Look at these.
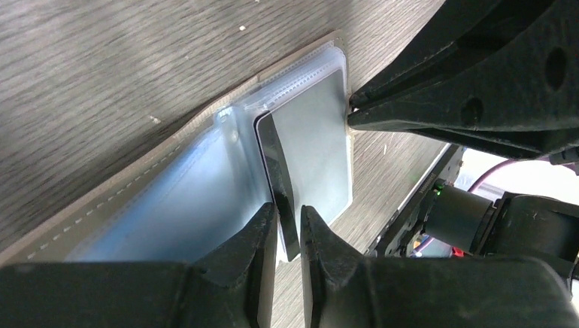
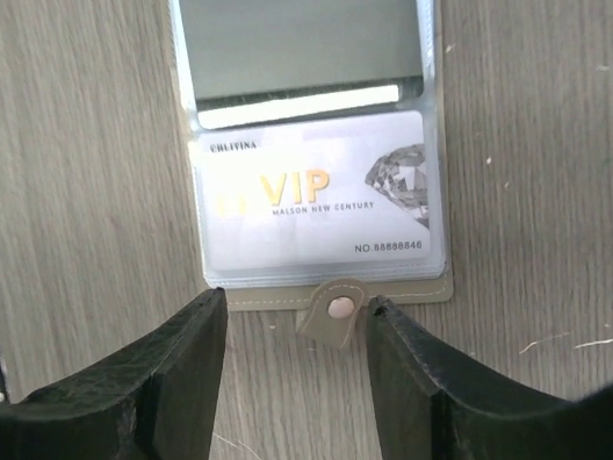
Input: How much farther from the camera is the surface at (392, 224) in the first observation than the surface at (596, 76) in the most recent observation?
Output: 139 mm
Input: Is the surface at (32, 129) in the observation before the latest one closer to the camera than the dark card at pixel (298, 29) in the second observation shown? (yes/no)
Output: yes
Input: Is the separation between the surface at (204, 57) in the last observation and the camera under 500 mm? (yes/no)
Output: yes
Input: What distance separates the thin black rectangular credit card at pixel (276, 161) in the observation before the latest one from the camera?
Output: 134 mm
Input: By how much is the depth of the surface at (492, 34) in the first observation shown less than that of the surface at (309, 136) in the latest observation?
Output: 97 mm
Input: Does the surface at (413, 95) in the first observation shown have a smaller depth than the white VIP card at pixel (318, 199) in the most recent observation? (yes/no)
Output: yes
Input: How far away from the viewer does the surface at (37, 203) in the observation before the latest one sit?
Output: 86 mm
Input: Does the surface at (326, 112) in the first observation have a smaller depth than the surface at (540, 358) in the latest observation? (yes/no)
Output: yes
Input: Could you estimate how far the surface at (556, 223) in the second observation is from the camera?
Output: 195 mm
